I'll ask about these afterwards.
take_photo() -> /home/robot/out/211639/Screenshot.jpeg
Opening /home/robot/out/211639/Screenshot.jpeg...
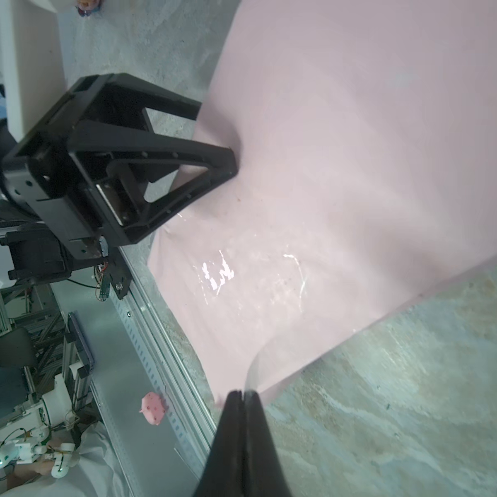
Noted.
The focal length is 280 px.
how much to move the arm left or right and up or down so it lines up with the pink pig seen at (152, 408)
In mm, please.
Left: 140 mm; down: 329 mm.
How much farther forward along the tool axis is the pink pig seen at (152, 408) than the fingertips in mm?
232 mm.
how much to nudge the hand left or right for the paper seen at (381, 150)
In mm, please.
Right: 47 mm.
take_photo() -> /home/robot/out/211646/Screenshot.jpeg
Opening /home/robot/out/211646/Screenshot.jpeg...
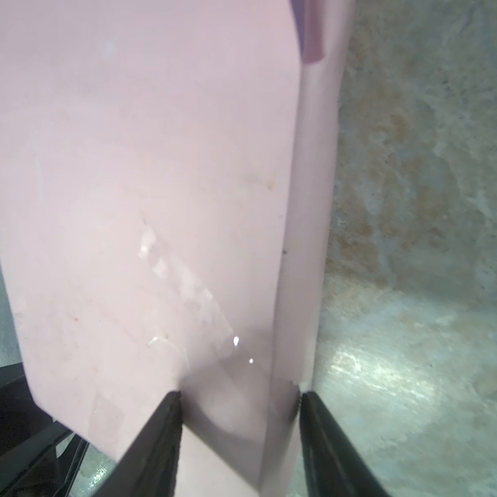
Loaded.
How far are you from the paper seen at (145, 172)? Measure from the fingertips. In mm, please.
76 mm.
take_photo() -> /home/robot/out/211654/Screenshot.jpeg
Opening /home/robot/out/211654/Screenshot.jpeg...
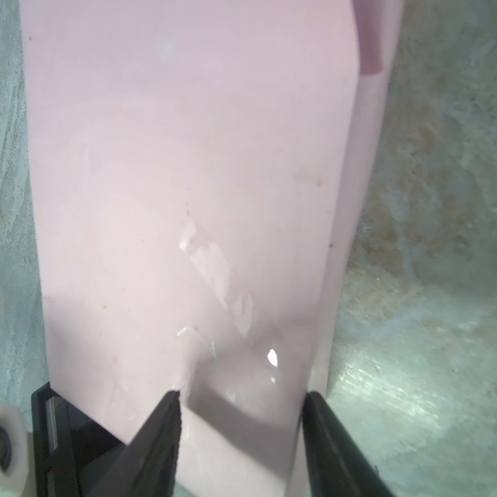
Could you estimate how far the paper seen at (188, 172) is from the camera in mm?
82 mm.
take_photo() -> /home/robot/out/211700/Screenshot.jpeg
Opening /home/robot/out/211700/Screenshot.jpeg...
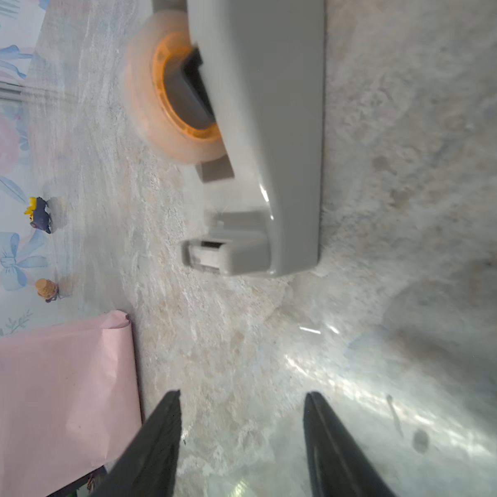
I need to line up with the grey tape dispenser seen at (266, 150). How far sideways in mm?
Right: 10 mm.
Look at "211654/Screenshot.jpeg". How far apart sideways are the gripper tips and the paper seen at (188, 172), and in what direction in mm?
Left: 15 mm.
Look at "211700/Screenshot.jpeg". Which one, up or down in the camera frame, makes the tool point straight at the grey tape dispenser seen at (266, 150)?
Up.
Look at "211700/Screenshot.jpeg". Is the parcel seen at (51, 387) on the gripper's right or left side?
Left.
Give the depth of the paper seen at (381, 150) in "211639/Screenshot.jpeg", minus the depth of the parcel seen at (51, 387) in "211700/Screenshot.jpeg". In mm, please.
-170 mm.
